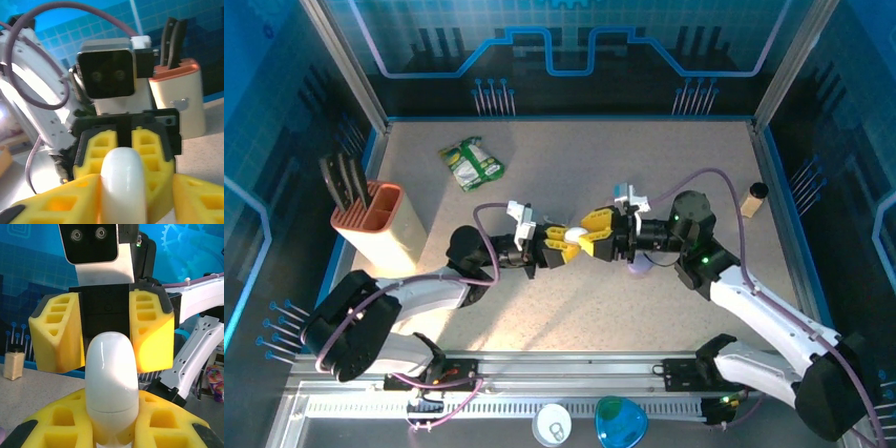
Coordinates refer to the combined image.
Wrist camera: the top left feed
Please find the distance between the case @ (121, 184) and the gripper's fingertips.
approx. 16 millimeters

